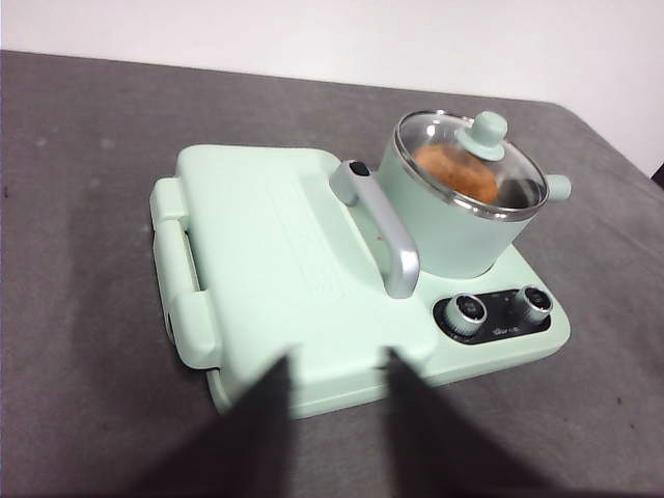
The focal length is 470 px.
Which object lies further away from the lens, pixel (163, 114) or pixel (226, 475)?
Pixel (163, 114), it's more distant.

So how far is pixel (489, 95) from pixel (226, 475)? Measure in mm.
About 1033 millimetres apart.

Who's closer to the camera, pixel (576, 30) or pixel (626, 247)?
Pixel (626, 247), by the look of it.

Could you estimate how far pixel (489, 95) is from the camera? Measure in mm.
Estimated at 984 millimetres.

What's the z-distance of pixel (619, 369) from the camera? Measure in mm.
About 523 millimetres.

